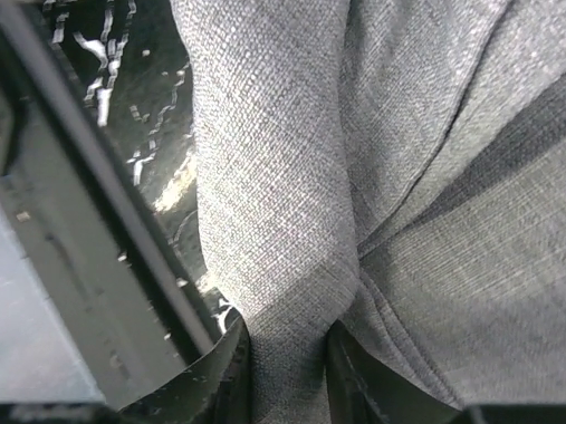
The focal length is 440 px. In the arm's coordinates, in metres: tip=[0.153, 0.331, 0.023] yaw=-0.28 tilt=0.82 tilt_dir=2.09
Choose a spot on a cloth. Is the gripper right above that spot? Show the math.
Cloth: pixel (424, 166)
Spot straight below the gripper: (314, 313)
Offset right in the image ≈ 0.041 m
Offset up in the image ≈ 0.056 m
Image right, in the arm's axes = (cos(yaw), sin(yaw)) = (cos(-0.28), sin(-0.28)) = (0.961, -0.276)
Image up, in the arm's axes = (-sin(yaw), cos(yaw)) = (0.276, 0.961)
Move = offset right × image right + offset up × image up = 0.041 × (0.961, -0.276) + 0.056 × (0.276, 0.961) = (0.055, 0.042) m
New position = tip + move = (0.153, 0.331) + (0.055, 0.042) = (0.208, 0.373) m
Distance to move = √(0.055² + 0.042²) = 0.069 m
Lined up (within 0.02 m)? 0.069 ≥ 0.02, so no
